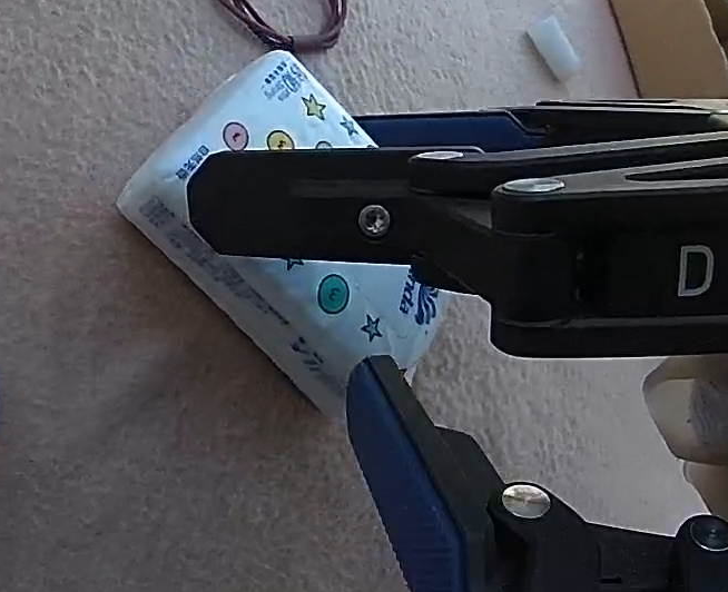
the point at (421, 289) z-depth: 6.2 inches
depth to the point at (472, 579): 3.1 inches
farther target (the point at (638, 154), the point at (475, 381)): The point at (475, 381)
